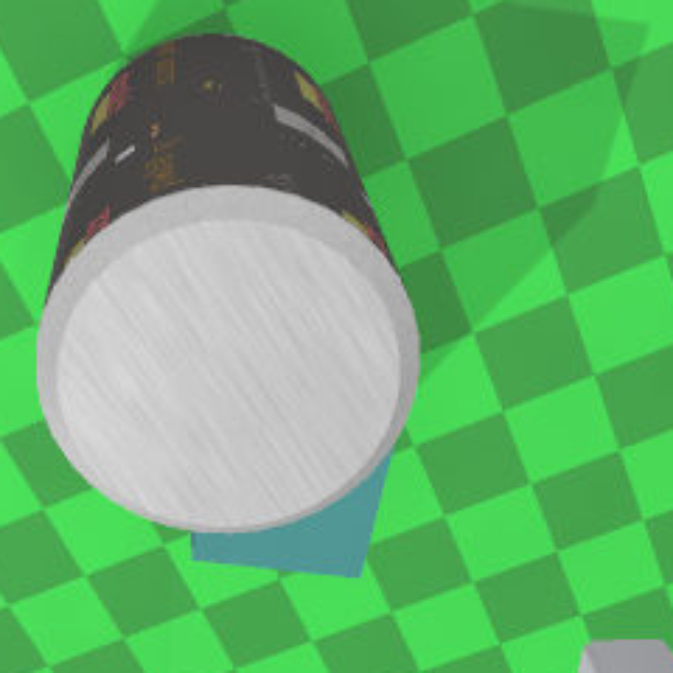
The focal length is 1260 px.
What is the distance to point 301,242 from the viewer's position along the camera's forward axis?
0.670ft

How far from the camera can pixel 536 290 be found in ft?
1.143

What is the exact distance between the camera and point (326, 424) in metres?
0.219

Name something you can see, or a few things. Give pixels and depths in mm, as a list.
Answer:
- can (222, 295): 207 mm

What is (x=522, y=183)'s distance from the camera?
335mm
